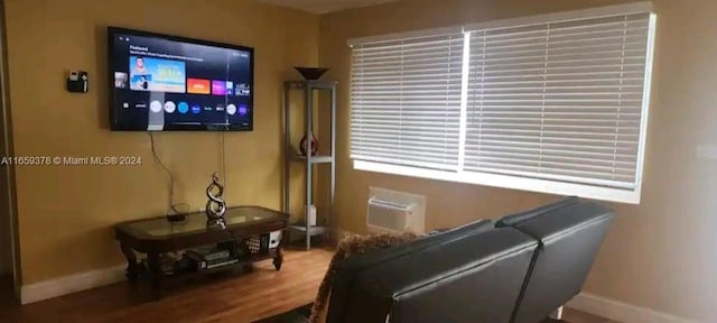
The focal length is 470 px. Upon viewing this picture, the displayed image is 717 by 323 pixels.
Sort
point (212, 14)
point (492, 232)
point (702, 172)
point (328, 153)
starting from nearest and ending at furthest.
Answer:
point (492, 232), point (702, 172), point (212, 14), point (328, 153)

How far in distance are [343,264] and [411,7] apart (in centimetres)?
309

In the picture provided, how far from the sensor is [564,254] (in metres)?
2.03

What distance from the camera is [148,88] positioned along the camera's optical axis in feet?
11.1

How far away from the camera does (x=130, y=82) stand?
3.31 meters

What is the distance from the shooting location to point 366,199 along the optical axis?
4.41 metres

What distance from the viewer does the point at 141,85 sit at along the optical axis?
11.0 feet

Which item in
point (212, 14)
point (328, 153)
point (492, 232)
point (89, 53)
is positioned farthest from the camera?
point (328, 153)

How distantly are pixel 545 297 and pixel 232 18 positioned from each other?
10.5 ft

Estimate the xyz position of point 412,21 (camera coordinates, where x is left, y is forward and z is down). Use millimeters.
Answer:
(-455, 3947, -1168)

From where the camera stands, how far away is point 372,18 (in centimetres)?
423

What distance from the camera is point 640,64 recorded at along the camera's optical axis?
2.80m

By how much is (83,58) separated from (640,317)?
3.98 m

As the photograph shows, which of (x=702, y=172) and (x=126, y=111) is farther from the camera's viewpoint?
(x=126, y=111)

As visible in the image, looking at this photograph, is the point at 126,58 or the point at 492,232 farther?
the point at 126,58

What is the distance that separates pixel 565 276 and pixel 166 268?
2.54m

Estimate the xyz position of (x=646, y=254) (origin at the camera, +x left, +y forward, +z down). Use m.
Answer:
(-1.77, 2.89, 0.57)

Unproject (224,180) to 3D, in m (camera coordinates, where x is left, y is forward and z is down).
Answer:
(1.15, 4.06, 0.16)

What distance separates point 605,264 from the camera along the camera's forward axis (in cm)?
306

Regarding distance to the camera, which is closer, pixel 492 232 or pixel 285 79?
pixel 492 232

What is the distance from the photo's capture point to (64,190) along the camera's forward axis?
3.19 metres

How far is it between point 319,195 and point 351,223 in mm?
478

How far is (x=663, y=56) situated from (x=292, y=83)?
9.28ft
